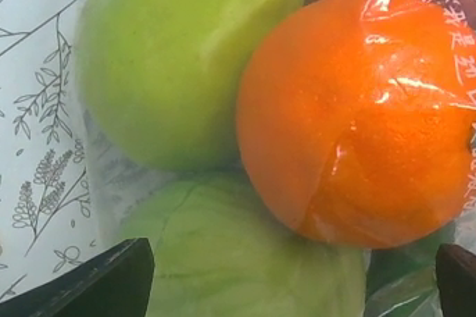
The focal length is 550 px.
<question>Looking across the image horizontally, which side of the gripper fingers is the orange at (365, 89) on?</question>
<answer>right</answer>
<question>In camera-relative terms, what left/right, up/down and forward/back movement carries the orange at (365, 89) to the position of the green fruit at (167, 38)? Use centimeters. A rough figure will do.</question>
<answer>left 5 / up 2 / forward 3</answer>
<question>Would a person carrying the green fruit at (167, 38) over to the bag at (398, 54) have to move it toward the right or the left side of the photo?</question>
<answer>right</answer>
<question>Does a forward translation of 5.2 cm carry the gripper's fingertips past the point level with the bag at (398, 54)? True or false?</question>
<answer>true</answer>
